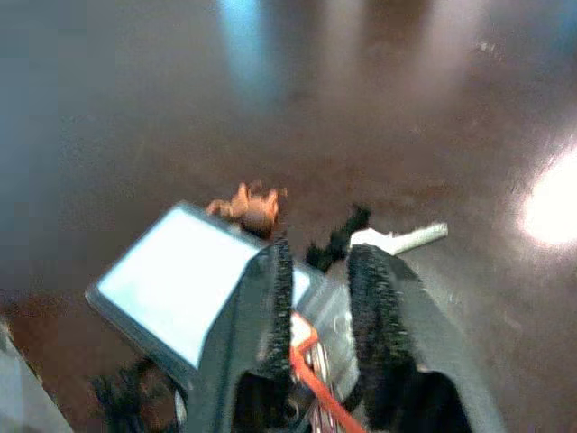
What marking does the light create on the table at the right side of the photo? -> A bright white patch of glare appears on the dark surface there.
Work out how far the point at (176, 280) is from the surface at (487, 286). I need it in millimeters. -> 130 mm
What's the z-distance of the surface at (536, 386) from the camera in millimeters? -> 125 mm
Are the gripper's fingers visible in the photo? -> Yes, they are.
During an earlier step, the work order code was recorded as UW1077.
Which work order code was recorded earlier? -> UW1077
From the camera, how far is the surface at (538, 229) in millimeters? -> 170 mm
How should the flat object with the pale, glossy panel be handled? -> Grip it gently by its edges.
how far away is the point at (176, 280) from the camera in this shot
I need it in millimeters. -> 153 mm
